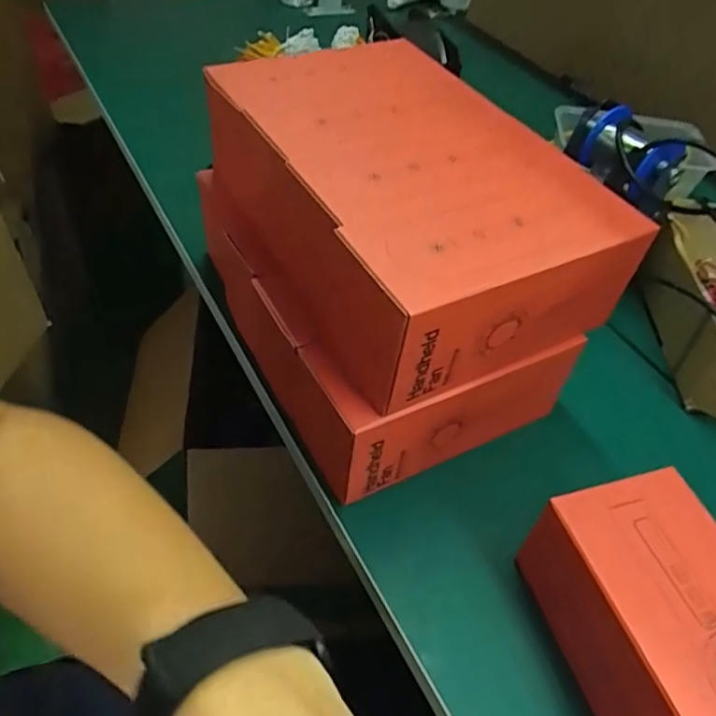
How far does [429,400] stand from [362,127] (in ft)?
0.626

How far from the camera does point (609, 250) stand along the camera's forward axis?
33.9 cm

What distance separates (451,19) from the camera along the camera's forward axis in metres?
1.102

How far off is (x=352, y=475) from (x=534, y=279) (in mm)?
159

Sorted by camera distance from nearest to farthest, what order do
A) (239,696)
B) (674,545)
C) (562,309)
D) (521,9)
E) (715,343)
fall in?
(239,696) < (674,545) < (562,309) < (715,343) < (521,9)

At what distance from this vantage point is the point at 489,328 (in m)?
0.333

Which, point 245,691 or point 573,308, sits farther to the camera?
point 573,308

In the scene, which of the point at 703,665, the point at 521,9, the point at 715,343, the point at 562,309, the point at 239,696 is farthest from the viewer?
the point at 521,9

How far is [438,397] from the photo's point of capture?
36.0cm

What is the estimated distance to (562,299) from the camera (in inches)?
13.79

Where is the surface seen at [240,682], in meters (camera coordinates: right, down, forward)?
(-0.035, 0.096, 0.176)

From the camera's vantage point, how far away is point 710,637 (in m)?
0.282

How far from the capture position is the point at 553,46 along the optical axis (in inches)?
43.24

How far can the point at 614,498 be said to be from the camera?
1.079 ft

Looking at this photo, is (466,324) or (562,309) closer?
(466,324)

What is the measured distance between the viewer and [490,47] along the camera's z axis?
1144 millimetres

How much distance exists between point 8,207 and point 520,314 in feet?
3.326

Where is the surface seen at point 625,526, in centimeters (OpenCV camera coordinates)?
(14.4, 9.1, 32.1)

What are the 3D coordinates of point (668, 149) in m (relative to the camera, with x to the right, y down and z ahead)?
(0.258, -0.174, 0.495)

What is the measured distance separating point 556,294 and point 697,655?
0.628ft

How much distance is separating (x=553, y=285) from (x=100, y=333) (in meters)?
2.072

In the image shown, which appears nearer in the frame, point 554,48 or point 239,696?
point 239,696

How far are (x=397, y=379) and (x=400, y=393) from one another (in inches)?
0.54
